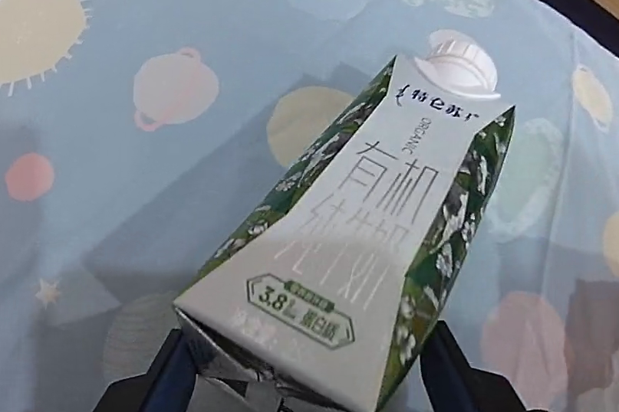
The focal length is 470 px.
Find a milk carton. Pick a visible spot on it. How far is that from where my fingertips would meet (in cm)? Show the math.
Where the fingertips would meet: at (303, 333), depth: about 13.1 cm
Milk carton: at (313, 309), depth: about 9.2 cm
Ahead = object depth - fingertip depth = 9.2 - 13.1 = -3.9 cm
Right of the fingertips: about 0.2 cm
Down from the fingertips: about -1.5 cm
Distance = sqrt(ahead^2 + right^2 + down^2) = sqrt((-3.9)^2 + 0.2^2 + (-1.5)^2) = 4.2 cm
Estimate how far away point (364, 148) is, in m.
0.120
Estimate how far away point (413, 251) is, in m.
0.102
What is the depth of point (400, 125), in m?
0.126
